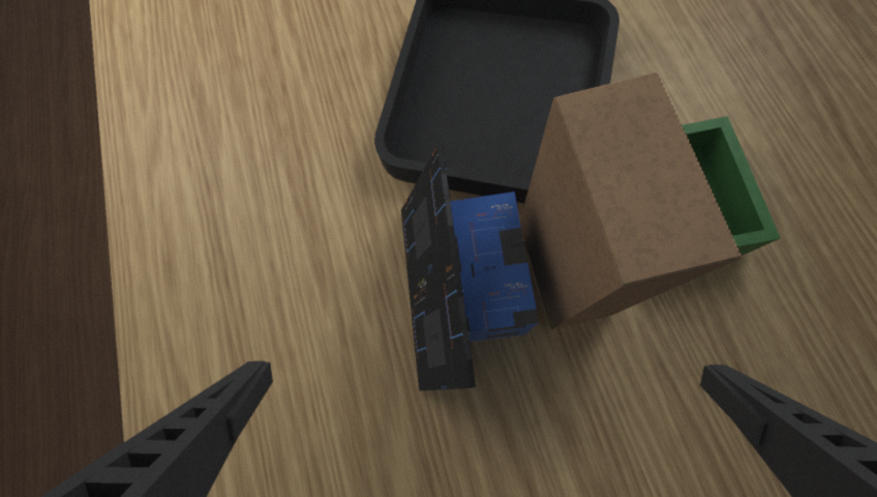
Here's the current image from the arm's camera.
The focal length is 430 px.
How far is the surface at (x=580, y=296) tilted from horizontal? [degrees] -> 90°
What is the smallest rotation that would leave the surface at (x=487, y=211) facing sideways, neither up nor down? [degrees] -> 90°
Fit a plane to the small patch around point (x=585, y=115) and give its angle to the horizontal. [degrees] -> 0°
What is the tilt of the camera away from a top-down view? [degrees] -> 17°
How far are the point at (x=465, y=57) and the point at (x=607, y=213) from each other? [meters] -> 0.28 meters
